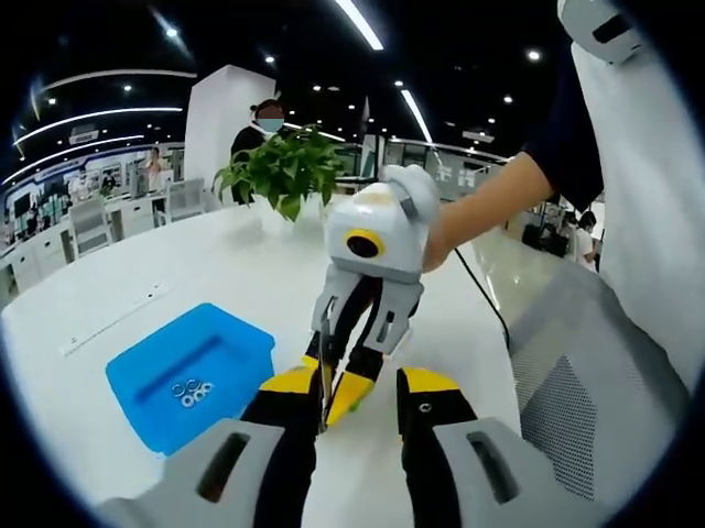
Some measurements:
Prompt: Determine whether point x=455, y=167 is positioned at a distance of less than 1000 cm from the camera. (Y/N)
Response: Y

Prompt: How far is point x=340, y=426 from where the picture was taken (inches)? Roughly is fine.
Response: 7

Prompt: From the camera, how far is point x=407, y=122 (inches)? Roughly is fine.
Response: 184

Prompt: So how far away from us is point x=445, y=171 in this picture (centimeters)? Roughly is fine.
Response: 504

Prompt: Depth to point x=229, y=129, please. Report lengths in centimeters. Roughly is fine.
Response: 237

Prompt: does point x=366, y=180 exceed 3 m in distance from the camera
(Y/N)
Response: N

